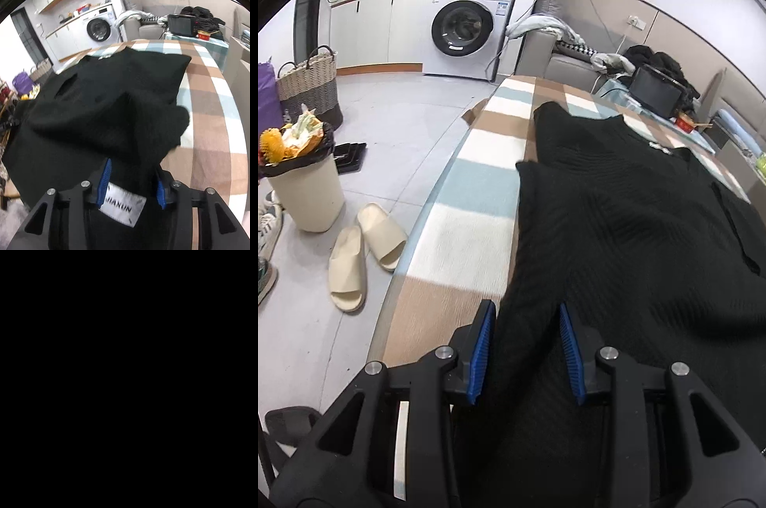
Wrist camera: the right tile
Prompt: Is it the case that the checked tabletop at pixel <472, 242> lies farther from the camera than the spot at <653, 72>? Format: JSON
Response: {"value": false}

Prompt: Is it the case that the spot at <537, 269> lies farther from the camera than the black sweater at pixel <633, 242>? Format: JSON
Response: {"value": false}

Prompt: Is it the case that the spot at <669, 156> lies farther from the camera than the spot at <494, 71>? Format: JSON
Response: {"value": false}

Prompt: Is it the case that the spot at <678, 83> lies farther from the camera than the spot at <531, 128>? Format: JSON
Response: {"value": true}

